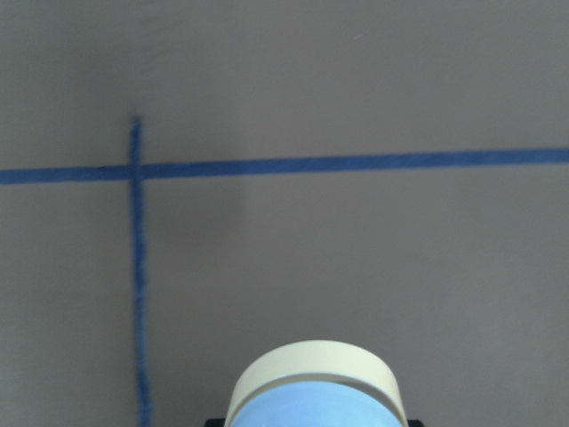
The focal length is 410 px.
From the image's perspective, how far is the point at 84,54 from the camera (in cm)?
25.0

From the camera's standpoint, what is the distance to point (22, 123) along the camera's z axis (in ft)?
0.831

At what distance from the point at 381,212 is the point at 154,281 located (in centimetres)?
14.9

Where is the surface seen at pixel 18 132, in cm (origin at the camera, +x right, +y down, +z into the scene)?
(-16.4, -5.2, 25.4)

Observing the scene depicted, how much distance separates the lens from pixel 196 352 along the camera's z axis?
268mm

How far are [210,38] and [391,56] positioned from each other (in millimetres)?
107

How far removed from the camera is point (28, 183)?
0.258 meters

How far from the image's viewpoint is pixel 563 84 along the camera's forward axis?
0.777 ft

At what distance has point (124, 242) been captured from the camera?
0.861 feet

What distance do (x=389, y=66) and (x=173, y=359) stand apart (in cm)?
22.6

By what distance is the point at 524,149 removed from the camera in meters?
0.243

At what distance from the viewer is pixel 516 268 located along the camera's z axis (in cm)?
25.8

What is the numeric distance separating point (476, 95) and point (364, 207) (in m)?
0.091

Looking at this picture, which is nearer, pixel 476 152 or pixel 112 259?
pixel 476 152

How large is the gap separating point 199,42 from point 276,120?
66 millimetres

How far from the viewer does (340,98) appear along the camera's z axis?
24.3 cm

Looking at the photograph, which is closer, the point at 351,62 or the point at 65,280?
the point at 351,62

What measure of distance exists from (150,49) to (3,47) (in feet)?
0.298

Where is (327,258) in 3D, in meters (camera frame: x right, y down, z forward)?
(0.026, 0.026, 0.253)

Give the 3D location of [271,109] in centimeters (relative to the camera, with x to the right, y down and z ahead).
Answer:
(-0.8, -6.3, 24.5)

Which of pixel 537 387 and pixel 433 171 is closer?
pixel 433 171
